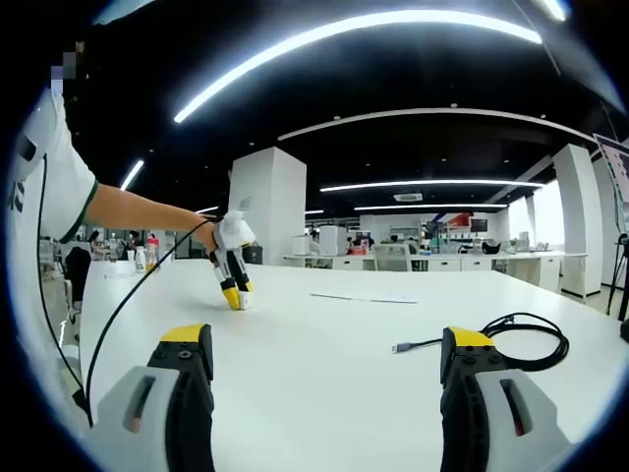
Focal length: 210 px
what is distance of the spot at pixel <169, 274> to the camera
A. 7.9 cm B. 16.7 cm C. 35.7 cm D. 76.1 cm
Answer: D
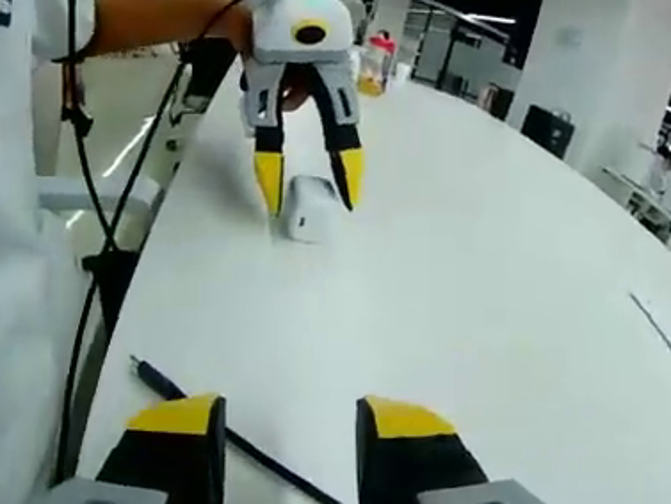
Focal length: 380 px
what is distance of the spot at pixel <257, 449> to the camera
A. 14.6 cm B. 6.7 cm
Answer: A
